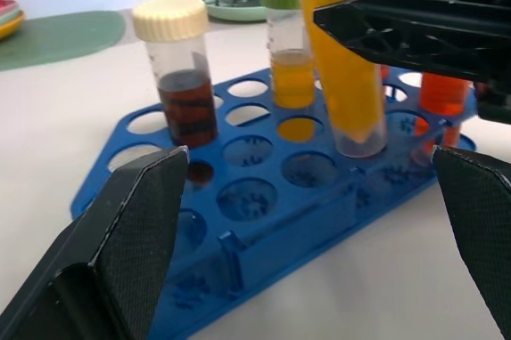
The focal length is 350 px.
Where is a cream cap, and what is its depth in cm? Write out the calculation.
Position in the image: (176, 19)
Opposite edges: (133, 22), (207, 17)
Size in the image = sqrt((207 - 133)**2 + (22 - 17)**2) = 74 px
Actual size ~ 3.2 cm
Depth = focal length * actual size / size in the image = 350 * 3.2 / 74 = 15.1 cm
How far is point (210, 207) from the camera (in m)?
0.15
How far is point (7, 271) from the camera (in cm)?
18.0
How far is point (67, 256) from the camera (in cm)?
5.6
